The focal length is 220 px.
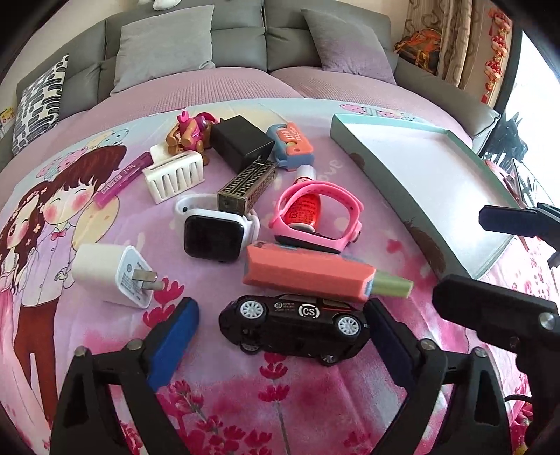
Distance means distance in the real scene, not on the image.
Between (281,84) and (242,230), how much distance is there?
0.523m

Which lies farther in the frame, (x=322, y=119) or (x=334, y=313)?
(x=322, y=119)

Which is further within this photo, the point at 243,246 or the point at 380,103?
the point at 380,103

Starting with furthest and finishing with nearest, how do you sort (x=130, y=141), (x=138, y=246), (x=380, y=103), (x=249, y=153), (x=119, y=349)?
(x=380, y=103)
(x=130, y=141)
(x=249, y=153)
(x=138, y=246)
(x=119, y=349)

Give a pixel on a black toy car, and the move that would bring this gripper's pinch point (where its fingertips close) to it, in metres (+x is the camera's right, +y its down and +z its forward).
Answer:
[294, 324], offset (0.007, 0.002, -0.040)

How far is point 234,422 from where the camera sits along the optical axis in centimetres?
8.0

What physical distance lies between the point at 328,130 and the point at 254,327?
0.264 meters

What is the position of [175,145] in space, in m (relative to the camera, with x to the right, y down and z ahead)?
(-0.095, -0.088, 0.166)

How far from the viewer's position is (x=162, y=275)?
127 millimetres

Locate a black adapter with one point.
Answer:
[242,144]

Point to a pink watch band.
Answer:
(315,217)

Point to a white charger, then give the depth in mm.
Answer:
(112, 277), 84 mm

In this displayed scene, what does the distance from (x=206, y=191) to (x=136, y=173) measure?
0.087 meters

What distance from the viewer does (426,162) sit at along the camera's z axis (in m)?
0.240

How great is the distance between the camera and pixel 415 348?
0.062m

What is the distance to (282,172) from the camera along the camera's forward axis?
20.1 centimetres

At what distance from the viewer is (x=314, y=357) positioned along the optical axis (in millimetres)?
104

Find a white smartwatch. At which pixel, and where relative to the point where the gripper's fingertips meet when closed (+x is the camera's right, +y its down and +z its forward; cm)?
(214, 235), offset (-3.9, -3.8, -0.6)

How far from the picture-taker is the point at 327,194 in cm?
15.5

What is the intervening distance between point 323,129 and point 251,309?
0.256 metres

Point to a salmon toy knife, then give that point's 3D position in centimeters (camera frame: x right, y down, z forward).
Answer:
(308, 273), at (1.4, 1.6, 10.3)

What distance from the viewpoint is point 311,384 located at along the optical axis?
3.78 inches

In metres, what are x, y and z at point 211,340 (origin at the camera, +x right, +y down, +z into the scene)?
(-0.038, 0.055, 0.107)
